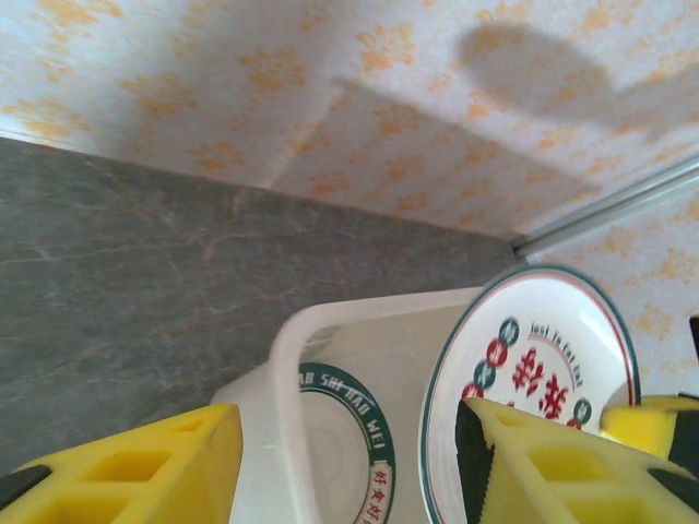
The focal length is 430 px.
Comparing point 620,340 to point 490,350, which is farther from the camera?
point 620,340

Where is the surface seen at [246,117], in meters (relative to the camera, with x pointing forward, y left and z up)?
(0.392, 0.090, 0.133)

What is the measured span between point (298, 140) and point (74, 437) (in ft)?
1.048

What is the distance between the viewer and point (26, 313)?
1.052 feet

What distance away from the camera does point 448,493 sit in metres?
0.210

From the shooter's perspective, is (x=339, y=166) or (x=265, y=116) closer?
(x=265, y=116)

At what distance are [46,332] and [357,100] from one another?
323 mm

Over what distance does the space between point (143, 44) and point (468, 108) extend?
0.302 metres

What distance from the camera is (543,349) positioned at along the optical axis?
26.5cm

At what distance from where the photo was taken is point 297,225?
514 mm

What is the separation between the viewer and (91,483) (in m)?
0.061

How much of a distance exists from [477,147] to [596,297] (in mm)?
289

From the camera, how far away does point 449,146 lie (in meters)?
0.498

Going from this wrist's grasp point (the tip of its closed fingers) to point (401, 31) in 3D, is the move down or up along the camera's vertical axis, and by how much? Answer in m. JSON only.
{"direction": "up", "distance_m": 0.217}

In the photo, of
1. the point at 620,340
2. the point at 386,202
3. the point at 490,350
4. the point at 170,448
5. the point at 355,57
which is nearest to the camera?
the point at 170,448

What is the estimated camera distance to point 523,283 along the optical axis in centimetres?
24.7

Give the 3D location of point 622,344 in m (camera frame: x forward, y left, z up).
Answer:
(0.277, -0.181, -0.053)

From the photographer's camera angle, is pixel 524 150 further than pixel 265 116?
Yes

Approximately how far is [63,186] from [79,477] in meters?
0.382

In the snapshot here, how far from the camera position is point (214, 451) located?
7.8 cm

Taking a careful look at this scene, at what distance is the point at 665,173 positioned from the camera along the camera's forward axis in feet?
2.153

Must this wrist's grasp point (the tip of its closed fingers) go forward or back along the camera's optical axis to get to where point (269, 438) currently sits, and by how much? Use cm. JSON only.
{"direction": "forward", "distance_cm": 13.6}

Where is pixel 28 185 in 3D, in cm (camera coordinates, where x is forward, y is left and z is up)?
(35.4, 26.3, 6.5)

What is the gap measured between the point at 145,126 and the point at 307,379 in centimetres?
27.6

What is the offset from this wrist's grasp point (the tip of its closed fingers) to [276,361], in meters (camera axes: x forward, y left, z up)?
(0.140, 0.038, -0.019)

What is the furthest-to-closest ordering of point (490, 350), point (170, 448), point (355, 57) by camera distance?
point (355, 57) → point (490, 350) → point (170, 448)

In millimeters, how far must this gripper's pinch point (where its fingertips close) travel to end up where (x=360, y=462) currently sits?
364
